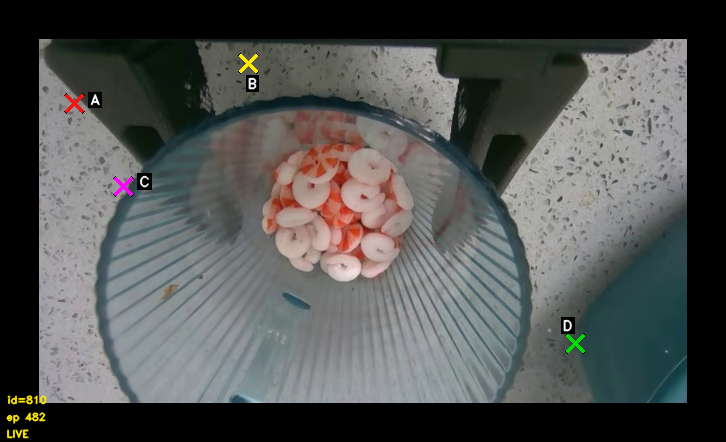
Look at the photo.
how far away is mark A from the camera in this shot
15.3 cm
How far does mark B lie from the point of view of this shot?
15.1 cm
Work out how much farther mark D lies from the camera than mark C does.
2.7 cm
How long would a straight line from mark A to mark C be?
4.2 cm
